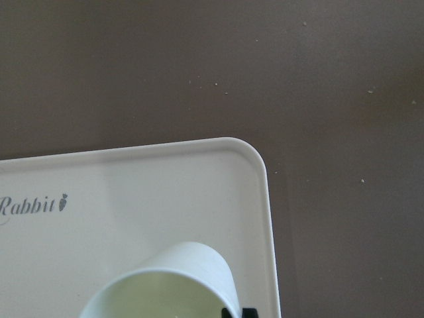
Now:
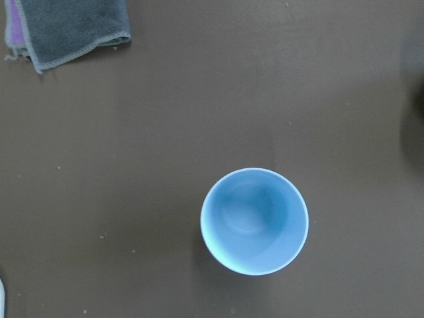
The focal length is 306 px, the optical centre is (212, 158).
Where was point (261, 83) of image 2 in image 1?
out of view
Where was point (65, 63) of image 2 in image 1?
out of view
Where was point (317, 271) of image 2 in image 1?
out of view
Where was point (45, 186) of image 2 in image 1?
[290, 47]
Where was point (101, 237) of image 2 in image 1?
[369, 93]
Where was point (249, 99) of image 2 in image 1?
out of view
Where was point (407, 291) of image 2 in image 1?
out of view
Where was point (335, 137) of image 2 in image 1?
out of view
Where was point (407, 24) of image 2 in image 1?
out of view
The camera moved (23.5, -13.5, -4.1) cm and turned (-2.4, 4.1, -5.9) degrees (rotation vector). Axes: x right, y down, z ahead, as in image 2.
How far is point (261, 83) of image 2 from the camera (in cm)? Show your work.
Match in image 1: out of view, so can't triangulate
Depth by eye ≈ 30.7 cm
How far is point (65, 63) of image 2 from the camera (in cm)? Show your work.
Match in image 1: out of view, so can't triangulate
Depth by eye ≈ 32.1 cm
